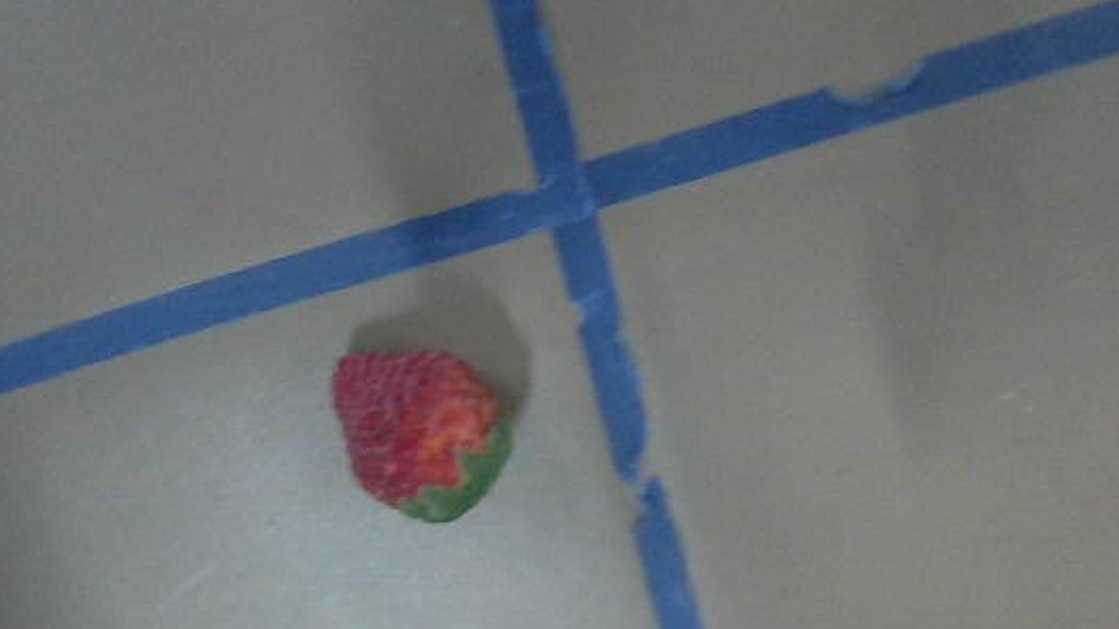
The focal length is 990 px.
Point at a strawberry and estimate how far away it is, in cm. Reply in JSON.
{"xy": [429, 440], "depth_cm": 18.6}
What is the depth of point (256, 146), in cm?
20.1
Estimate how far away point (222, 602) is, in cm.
22.7
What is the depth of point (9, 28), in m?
0.200
